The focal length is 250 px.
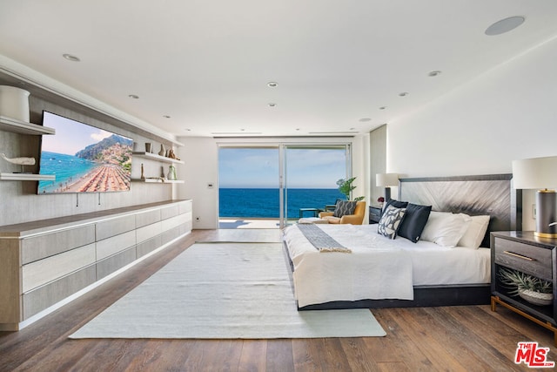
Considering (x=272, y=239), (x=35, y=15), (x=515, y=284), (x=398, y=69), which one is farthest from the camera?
(x=272, y=239)

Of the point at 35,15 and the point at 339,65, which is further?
the point at 339,65

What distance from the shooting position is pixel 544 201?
214cm

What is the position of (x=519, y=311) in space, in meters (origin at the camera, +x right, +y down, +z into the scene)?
(2.02, 1.05, 2.10)

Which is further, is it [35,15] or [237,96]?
[237,96]

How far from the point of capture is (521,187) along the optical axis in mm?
2119

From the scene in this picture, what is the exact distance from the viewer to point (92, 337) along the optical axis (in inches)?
78.7

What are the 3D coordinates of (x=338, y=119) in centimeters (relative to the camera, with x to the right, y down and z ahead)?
(118, -130, 494)

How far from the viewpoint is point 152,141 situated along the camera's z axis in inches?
216

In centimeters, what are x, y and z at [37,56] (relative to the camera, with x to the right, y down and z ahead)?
(-236, -127, 246)

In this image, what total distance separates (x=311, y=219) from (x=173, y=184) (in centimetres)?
372

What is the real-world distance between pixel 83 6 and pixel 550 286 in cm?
416

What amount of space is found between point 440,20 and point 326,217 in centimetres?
404

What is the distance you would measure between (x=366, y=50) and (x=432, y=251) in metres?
2.07

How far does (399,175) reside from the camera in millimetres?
4699

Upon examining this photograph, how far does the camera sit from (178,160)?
6.06 metres

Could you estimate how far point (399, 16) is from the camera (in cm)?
188

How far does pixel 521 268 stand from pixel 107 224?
14.1 feet

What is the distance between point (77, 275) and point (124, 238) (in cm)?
85

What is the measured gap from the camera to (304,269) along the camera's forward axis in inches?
93.2

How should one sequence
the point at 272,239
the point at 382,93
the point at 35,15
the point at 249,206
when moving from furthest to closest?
the point at 249,206 → the point at 272,239 → the point at 382,93 → the point at 35,15

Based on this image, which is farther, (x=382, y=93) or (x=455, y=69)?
(x=382, y=93)

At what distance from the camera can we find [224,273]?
10.9ft
